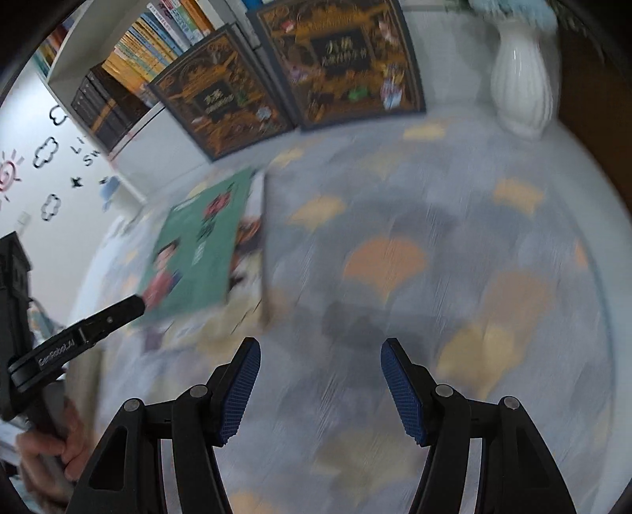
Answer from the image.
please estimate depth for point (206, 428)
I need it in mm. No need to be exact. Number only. 60
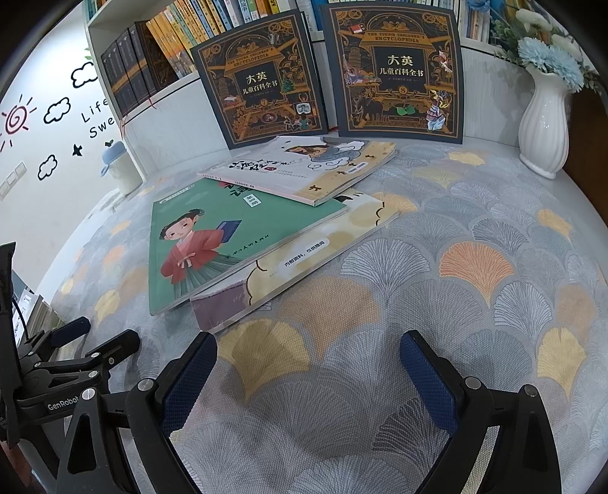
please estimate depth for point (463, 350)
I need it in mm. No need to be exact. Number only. 97
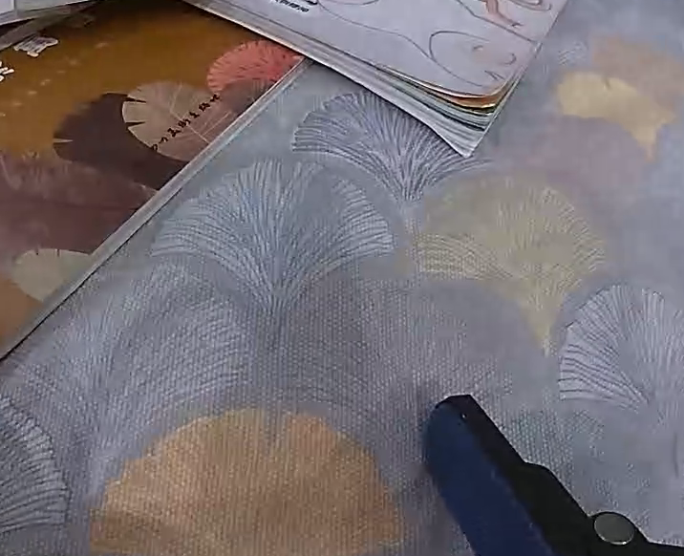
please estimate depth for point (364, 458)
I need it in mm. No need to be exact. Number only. 113
